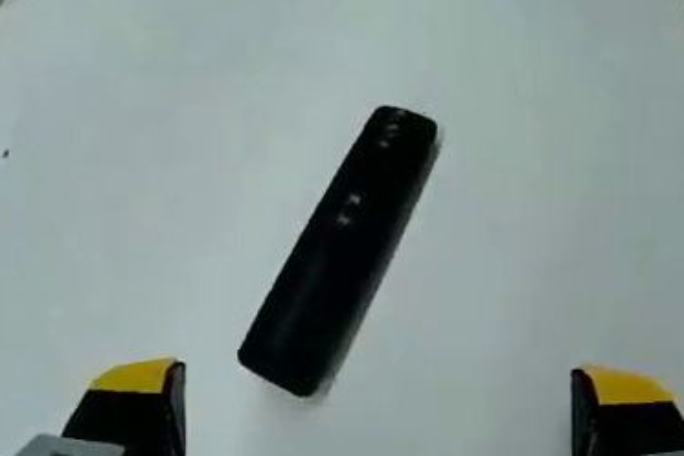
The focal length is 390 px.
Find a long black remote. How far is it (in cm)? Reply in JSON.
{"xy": [304, 326], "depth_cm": 15.3}
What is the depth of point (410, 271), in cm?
17.9
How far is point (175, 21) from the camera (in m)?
0.293
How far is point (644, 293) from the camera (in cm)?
16.7
